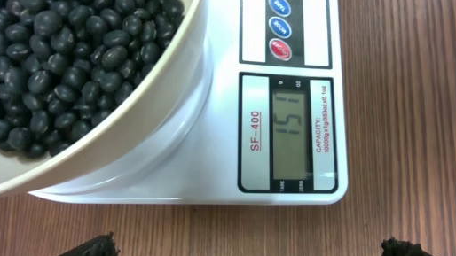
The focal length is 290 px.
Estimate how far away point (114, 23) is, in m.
0.128
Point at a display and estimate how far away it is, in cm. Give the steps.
Location: (290, 168)
Opposite edges: (290, 91), (290, 179)
Size in pixels = 179 - 91 = 88 px
Physical size ~ 5.0 cm
Depth = focal length * physical size / size in pixels = 290 * 5.0 / 88 = 16.5 cm
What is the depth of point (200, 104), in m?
0.152
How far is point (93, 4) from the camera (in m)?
0.129
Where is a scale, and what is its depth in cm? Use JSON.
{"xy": [245, 147], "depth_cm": 15.6}
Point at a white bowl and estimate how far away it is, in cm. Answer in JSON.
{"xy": [1, 166], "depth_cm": 12.6}
